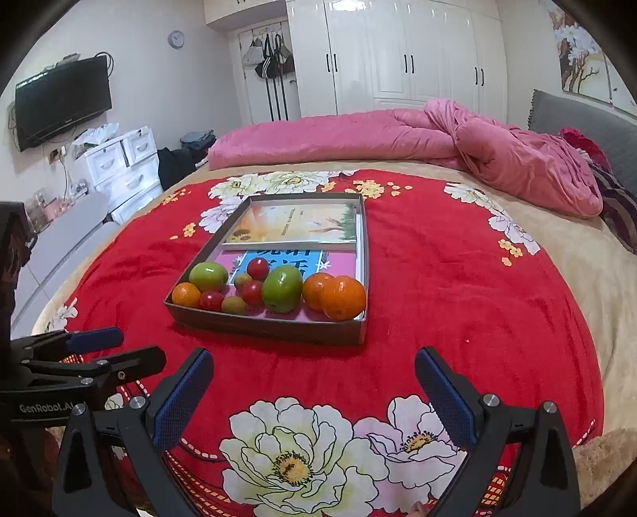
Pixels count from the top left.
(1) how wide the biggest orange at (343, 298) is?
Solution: 0.039 m
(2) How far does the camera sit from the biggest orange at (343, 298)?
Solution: 0.202 m
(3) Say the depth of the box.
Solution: 0.213 m
